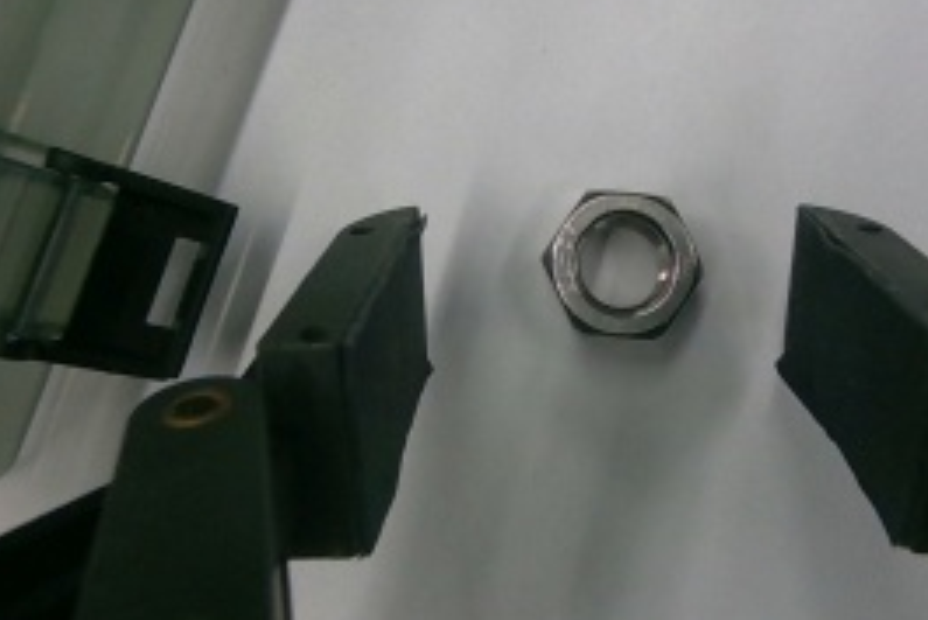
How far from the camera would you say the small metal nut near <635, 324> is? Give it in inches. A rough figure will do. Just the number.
4
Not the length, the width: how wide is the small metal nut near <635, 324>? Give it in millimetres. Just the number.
22
